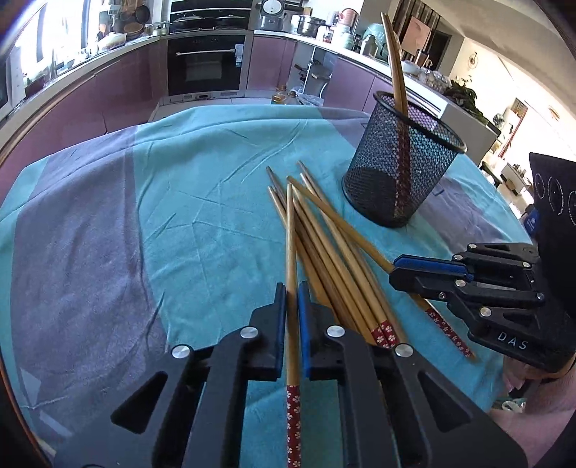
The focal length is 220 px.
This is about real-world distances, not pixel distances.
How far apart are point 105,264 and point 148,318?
51 millimetres

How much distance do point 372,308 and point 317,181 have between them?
0.118m

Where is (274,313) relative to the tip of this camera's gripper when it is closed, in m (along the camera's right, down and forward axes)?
(-0.006, -0.001, -0.041)

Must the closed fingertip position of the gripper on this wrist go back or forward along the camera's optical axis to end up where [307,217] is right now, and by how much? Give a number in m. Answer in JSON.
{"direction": "forward", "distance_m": 0.028}

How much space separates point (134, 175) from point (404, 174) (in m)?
0.214

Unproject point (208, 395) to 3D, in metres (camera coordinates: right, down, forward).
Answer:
(-0.022, 0.044, 0.046)

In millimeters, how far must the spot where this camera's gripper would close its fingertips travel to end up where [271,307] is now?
37

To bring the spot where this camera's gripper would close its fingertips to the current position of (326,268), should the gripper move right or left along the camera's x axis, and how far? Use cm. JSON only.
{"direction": "right", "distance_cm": 2.2}

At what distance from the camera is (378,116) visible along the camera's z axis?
0.427ft

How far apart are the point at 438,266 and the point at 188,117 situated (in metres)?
0.279

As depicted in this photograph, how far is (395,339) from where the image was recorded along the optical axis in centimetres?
10.6

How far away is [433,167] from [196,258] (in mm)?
167

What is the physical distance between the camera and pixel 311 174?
7.69 inches

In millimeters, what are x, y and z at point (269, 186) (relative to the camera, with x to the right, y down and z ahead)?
(-17, -37, 175)

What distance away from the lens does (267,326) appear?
82 mm

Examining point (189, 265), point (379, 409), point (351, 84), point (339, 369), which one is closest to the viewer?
point (379, 409)

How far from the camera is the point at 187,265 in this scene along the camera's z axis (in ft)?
0.400

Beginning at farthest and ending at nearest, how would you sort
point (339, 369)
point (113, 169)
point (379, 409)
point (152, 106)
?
point (152, 106), point (113, 169), point (339, 369), point (379, 409)

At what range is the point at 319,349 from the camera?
71 millimetres

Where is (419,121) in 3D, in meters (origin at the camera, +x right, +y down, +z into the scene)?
(0.118, -0.101, 0.158)

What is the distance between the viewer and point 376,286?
129 mm

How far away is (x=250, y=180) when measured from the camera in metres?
0.175

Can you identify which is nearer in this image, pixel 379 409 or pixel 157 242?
pixel 379 409

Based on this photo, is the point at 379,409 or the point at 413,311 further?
the point at 413,311

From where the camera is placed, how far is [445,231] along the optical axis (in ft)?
0.632

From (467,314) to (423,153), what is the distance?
0.333ft
